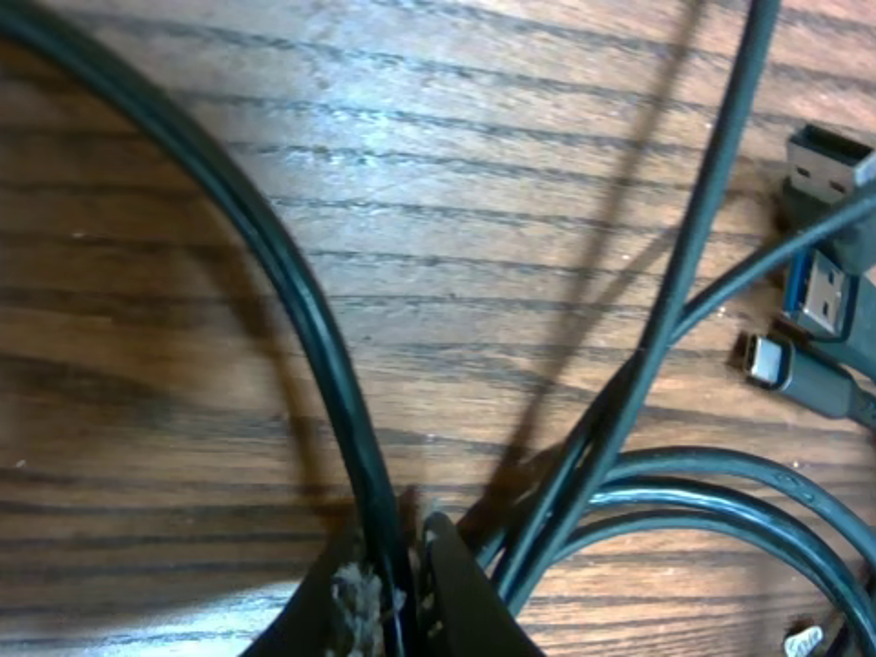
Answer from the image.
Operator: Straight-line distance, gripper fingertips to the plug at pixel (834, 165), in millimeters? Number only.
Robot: 95
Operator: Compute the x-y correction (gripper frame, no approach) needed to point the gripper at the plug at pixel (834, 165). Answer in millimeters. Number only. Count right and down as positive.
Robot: [73, -54]
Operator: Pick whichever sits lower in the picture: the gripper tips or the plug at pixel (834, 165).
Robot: the gripper tips
